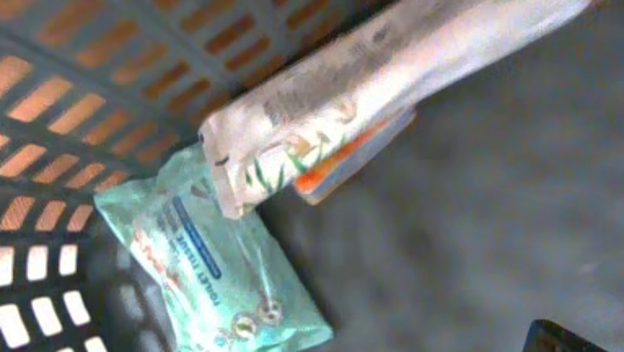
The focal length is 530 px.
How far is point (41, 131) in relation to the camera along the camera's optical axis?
0.216 metres

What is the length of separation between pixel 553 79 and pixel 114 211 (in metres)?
0.239

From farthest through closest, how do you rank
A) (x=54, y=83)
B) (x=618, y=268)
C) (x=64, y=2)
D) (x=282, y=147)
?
1. (x=618, y=268)
2. (x=282, y=147)
3. (x=54, y=83)
4. (x=64, y=2)

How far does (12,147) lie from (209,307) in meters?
0.120

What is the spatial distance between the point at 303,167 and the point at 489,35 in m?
0.096

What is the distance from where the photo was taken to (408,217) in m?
0.279

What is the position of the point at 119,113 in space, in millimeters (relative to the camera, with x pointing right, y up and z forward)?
(-89, 29, 238)

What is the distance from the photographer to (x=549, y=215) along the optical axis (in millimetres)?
265

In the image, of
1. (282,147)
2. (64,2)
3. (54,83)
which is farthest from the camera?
(282,147)

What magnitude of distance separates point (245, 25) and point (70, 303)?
0.176m

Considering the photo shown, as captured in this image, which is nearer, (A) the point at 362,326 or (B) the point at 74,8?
(B) the point at 74,8

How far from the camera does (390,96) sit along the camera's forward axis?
23.1cm

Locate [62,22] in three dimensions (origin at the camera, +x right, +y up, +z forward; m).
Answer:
(-0.086, 0.053, 0.175)

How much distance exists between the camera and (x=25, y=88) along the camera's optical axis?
191 mm

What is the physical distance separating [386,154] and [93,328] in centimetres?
18.6

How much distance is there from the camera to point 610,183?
26.1 centimetres

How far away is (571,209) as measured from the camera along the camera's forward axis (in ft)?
0.865

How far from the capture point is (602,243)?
0.852ft

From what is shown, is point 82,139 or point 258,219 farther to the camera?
point 258,219

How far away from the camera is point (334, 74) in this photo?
23.1 cm

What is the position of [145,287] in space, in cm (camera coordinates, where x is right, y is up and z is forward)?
(-9.7, -6.5, 30.1)

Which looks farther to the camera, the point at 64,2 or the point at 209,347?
the point at 209,347

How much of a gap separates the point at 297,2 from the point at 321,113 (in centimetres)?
5.5
